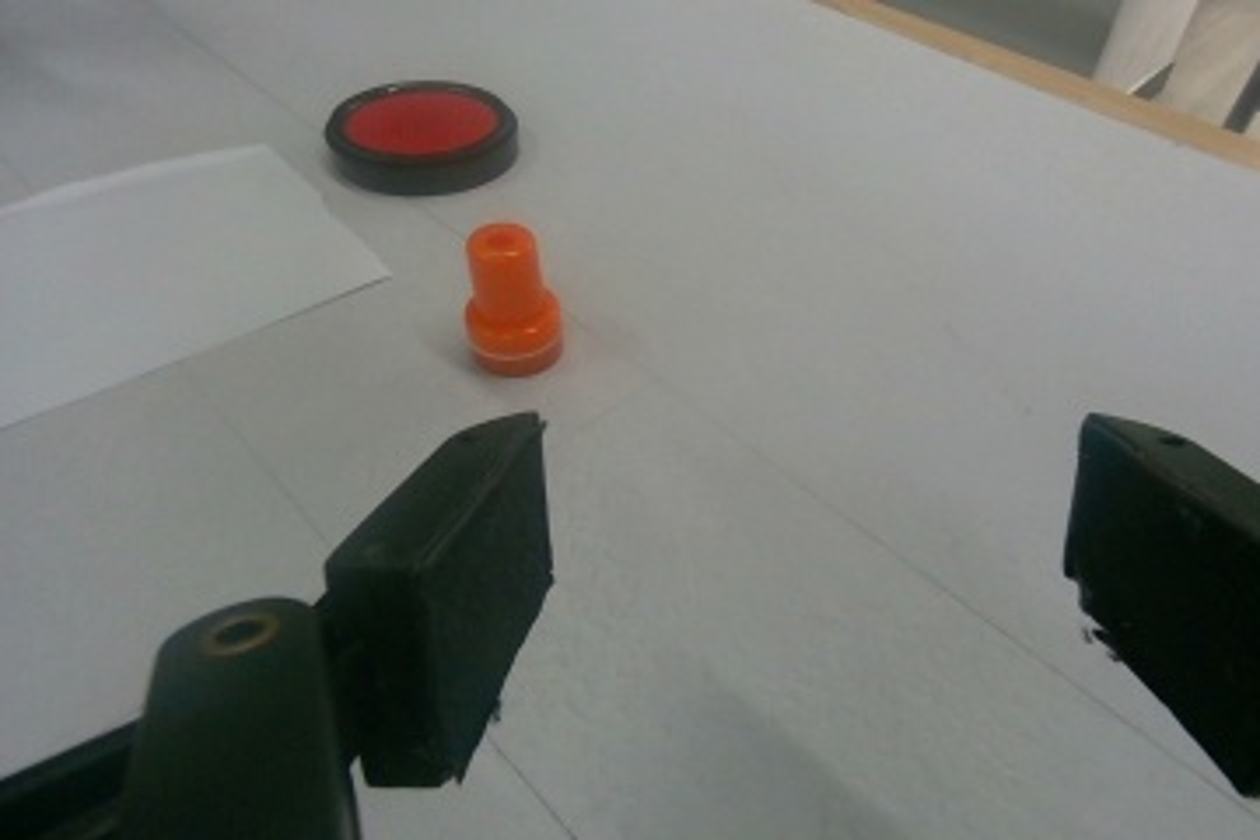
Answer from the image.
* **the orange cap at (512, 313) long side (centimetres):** 4
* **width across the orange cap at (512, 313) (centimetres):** 2
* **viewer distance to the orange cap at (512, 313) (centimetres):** 20
